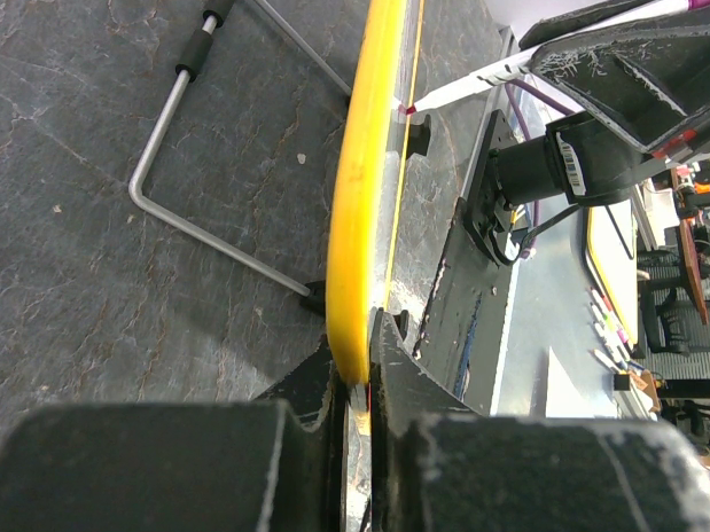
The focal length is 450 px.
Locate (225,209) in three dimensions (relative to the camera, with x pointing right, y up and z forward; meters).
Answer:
(-0.064, 0.028, 0.223)

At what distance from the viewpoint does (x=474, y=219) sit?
41.7cm

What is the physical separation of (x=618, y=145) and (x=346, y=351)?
1.265 ft

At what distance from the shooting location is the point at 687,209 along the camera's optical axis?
1293 millimetres

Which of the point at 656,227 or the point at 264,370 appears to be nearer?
the point at 264,370

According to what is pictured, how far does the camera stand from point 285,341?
0.237 metres

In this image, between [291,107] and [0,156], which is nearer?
[0,156]

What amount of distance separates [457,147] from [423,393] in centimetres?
39.5

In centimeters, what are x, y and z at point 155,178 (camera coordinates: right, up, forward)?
(-8.8, 3.8, 19.8)

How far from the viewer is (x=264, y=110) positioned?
0.835 ft

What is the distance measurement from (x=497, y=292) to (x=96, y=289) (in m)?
0.361

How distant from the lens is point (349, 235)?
74 mm

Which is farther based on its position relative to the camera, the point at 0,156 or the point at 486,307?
the point at 486,307

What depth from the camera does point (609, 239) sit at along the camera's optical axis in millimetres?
826

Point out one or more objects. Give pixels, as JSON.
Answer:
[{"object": "bent wire leg", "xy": [160, 127]}]

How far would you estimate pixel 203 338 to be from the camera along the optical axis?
20.2 cm

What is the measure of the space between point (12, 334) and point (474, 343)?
1.076 feet

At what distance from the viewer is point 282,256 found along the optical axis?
246 millimetres
